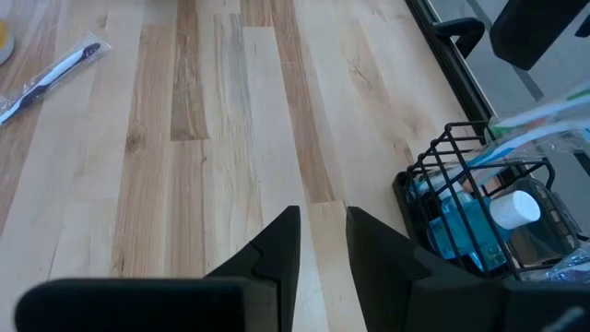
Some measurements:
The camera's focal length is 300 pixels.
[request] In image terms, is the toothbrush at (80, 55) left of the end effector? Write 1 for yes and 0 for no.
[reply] 1
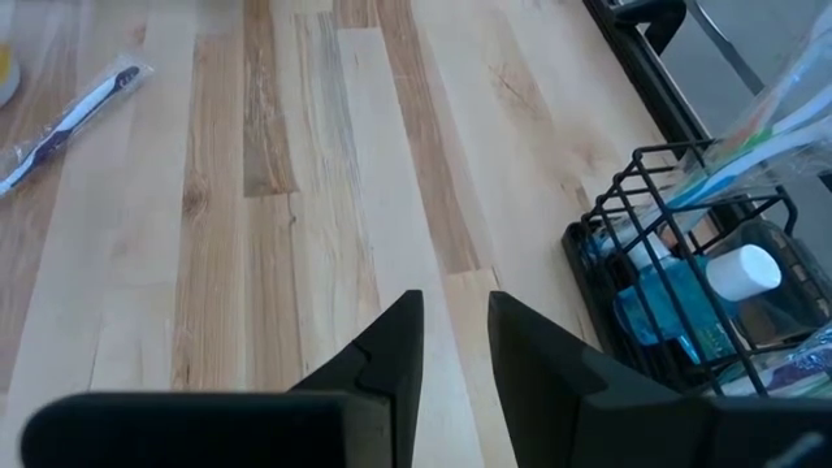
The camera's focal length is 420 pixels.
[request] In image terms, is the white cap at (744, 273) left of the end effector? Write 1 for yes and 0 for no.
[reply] 0
